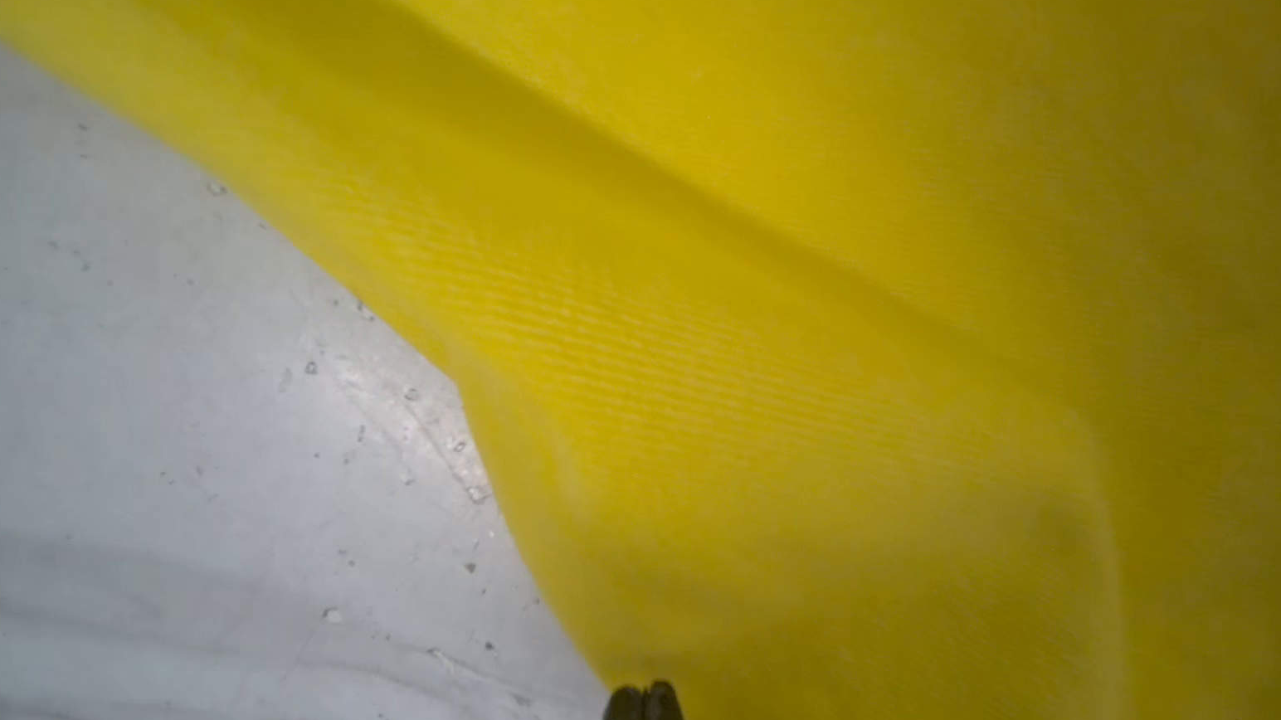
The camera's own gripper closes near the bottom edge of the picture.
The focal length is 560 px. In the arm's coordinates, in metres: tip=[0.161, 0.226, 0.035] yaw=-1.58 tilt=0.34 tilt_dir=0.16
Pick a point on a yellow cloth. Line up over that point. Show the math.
Yellow cloth: at (910, 245)
Spot straight below the gripper: (639, 662)
Gap right in the image ~ 0.047 m
Gap up in the image ~ 0.074 m
Image right, in the arm's axes = (cos(yaw), sin(yaw)) = (cos(-1.58), sin(-1.58)) = (-0.009, -1.000)
Image up, in the arm's axes = (-sin(yaw), cos(yaw)) = (1.000, -0.009)
Move = gap right * image right + gap up * image up = 0.047 * (-0.009, -1.000) + 0.074 * (1.000, -0.009) = (0.074, -0.048) m
New position = tip + move = (0.161, 0.226) + (0.074, -0.048) = (0.235, 0.178) m
Length of the move = sqrt(0.074**2 + (-0.048)**2) = 0.088 m
Lined up before the move (within 0.02 m)? 0.088 >= 0.02, so no
